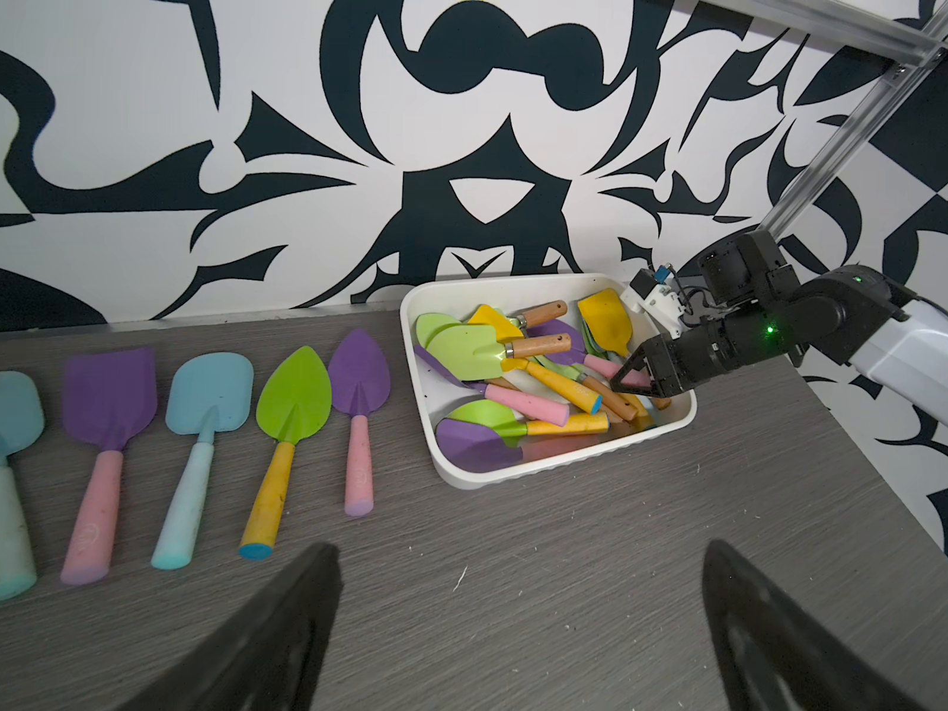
Measuring the gap starting at the pink handle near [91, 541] and ending at the gripper, which direction would the ruler point, from the camera's view, left or right? Answer: Right
In a top-to-bottom list of what's in the photo, would the pink handle be placed ahead of the blue shovel near [210, 398]? Answer: No
A tight bounding box around the purple shovel near [359, 371] must grow to also include the pink handle. Which side edge has to be pushed outward, the right or left one? Answer: Left
If you trim the photo inward from its right edge, which gets cut off first, the blue shovel near [210, 398] or the purple shovel near [359, 371]? Answer: The purple shovel
To crop the pink handle out of the photo while keeping the purple shovel near [359, 371], which edge should you trim from: top or bottom? Answer: Bottom
Would shifting the gripper to the right, as the camera sees it, shrink its sideways misalignment with the blue shovel near [210, 398]? Answer: No
